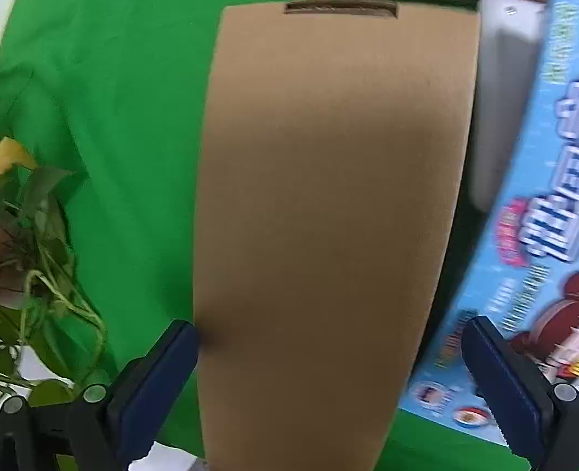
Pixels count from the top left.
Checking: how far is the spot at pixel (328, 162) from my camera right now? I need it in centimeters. 9
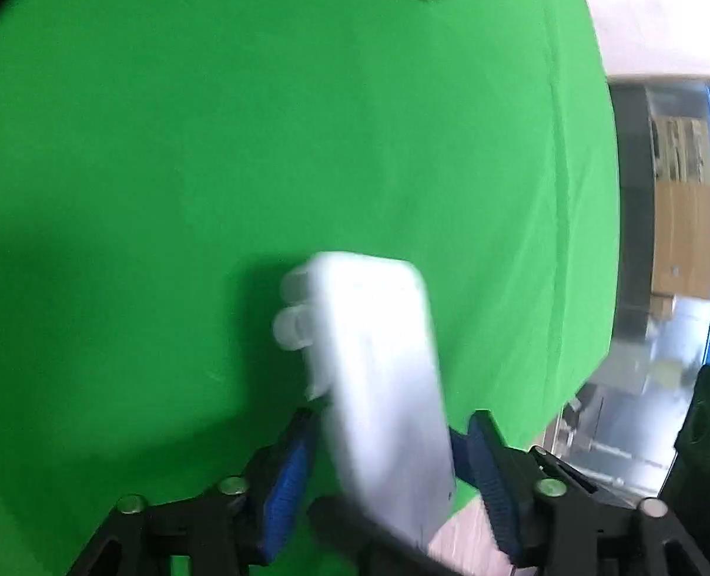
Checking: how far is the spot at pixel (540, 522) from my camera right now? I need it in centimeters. 6
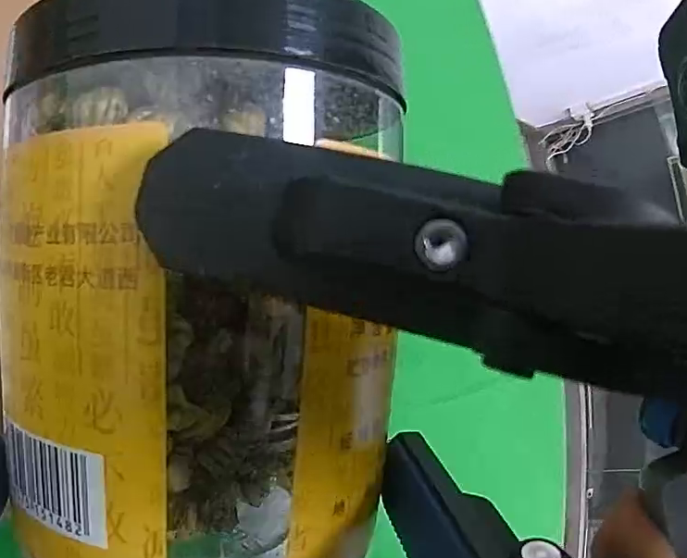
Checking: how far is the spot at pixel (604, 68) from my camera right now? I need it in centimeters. 167
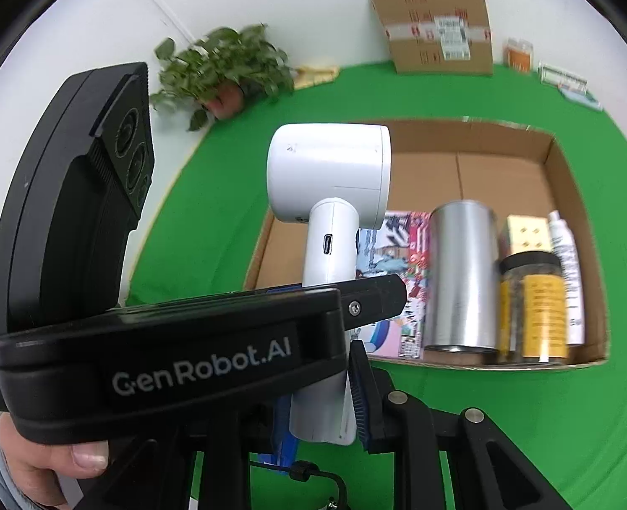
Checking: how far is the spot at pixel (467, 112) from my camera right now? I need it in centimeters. 54
